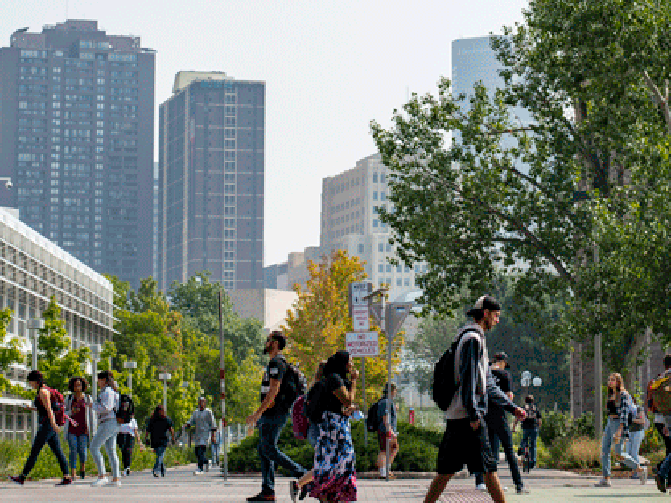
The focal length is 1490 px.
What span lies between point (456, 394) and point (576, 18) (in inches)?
884

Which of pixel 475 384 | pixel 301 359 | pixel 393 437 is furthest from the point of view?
pixel 301 359

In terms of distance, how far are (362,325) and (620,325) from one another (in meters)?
6.38

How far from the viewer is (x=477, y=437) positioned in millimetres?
10850

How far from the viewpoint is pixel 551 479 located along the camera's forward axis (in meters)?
25.6

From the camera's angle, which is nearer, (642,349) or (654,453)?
(654,453)

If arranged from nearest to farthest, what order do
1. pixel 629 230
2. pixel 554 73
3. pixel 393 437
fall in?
1. pixel 393 437
2. pixel 629 230
3. pixel 554 73

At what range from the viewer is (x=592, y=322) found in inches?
1187

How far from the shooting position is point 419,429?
110 ft

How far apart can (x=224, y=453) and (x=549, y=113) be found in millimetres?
15006

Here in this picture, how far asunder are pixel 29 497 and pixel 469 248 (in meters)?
22.9

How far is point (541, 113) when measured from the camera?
39.3 m

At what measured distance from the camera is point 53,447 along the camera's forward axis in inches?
856

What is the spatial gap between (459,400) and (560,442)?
25.4m

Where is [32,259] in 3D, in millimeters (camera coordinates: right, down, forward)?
(-13672, 363, 67617)

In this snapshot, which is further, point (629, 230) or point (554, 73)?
point (554, 73)

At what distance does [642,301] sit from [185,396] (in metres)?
52.5

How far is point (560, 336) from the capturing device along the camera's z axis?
3318cm

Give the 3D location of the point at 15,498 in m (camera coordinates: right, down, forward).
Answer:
(-3.73, 2.89, 17.45)

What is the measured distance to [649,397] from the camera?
1927 centimetres

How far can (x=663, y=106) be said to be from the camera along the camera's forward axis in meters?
32.2

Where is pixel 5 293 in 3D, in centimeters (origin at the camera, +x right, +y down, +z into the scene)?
(-1365, 173, 6193)

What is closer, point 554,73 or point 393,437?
point 393,437
